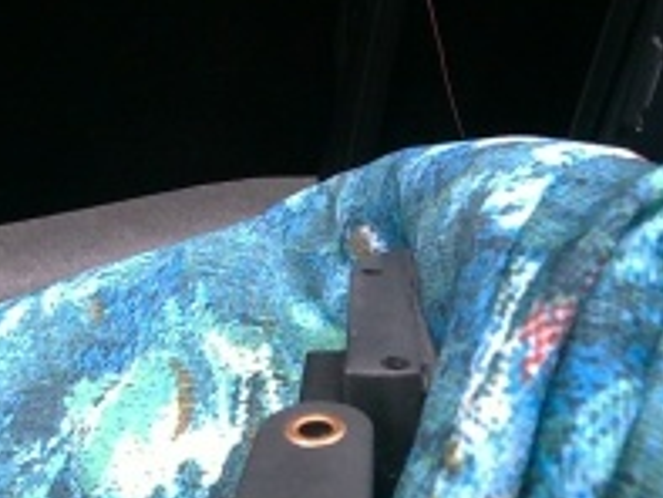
### How far off is the surface at (657, 55) from the surface at (119, 156), in cm?
113 cm

### What is the distance between the camera and the surface at (116, 183), in cm?
161 cm

### how far apart the surface at (210, 1) and the surface at (116, 183)
Report lengths in cm.
44 cm

### Order the surface at (18, 21) and the surface at (614, 338) by distance to the camera: which is closest?
The surface at (614, 338)

### Report the depth value at the surface at (119, 156). Report lengths in cm.
157 cm

### What's the range from the camera to the surface at (563, 341), in cm?
7 cm

### Range to the surface at (657, 55), in cm?
145 cm

### The surface at (18, 21) from the surface at (563, 341), distance, in cm?
141 cm

